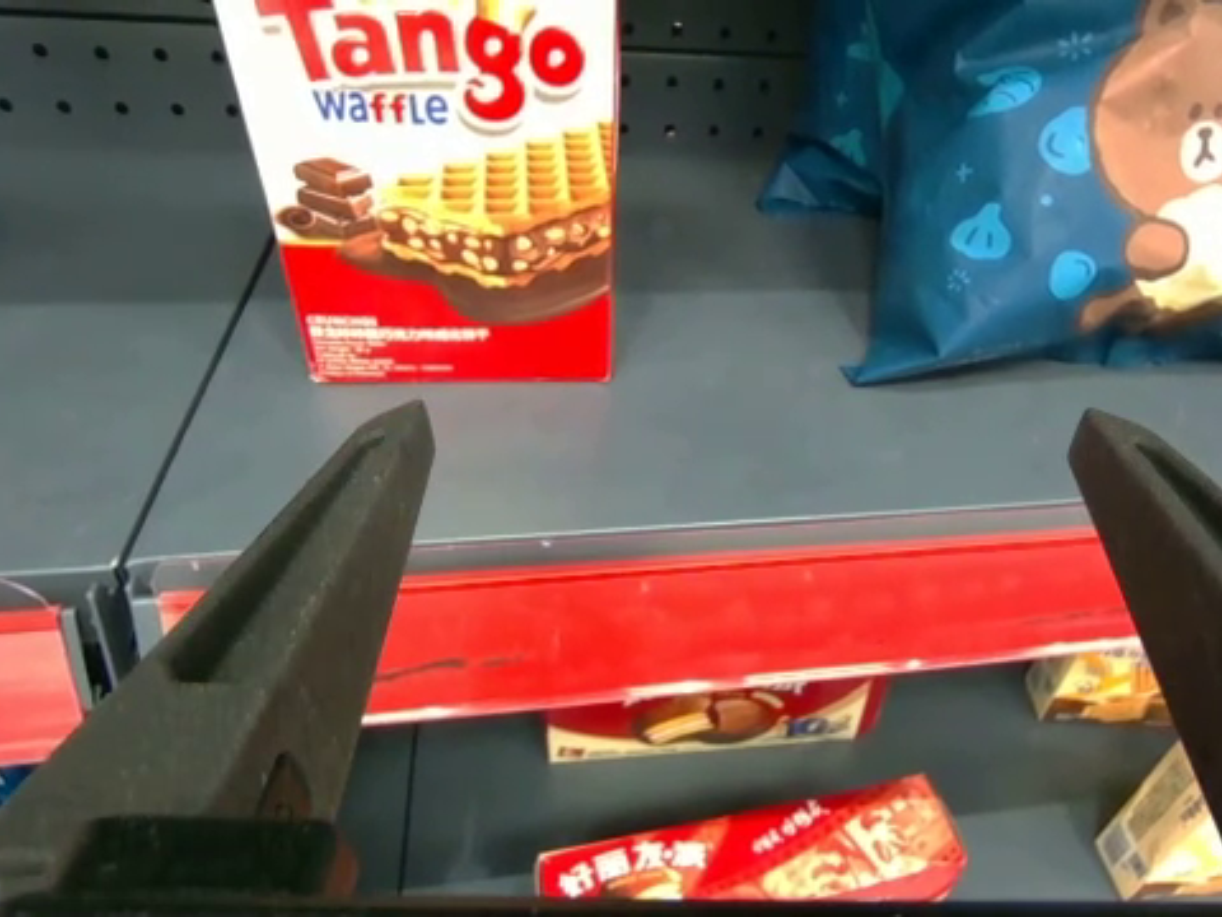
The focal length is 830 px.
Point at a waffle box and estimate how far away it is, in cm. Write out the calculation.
Pixel: (451, 177)
Edges: (266, 192), (614, 192)
Size in pixels = 614 - 266 = 348 px
True size ≈ 9.6 cm
Distance from the camera = focal length · true size / size in pixels = 830 · 9.6 / 348 = 22.9 cm
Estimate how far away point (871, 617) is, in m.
0.240
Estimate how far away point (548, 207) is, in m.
0.235
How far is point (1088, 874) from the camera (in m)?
0.596
